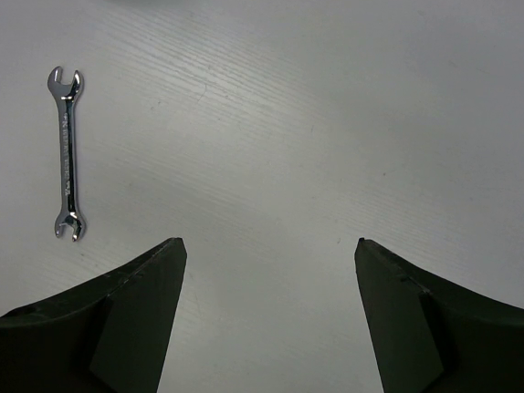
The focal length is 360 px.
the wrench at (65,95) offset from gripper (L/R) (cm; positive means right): -17.6
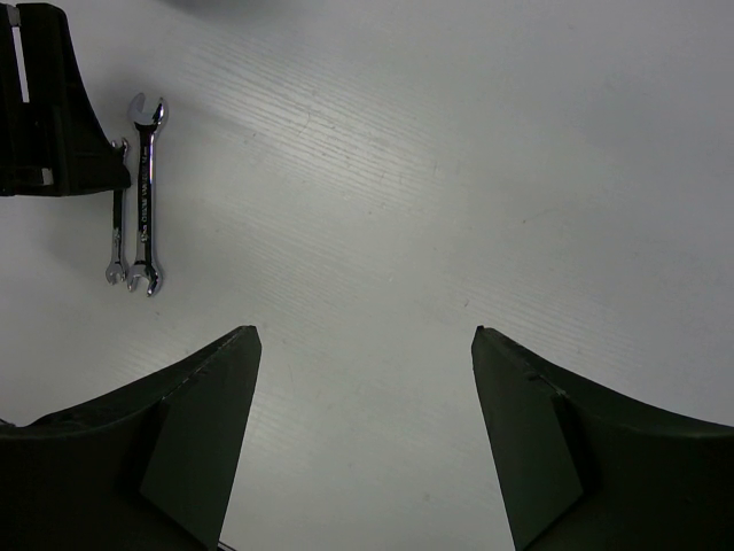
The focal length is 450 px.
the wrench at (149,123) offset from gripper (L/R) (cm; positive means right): -15.9
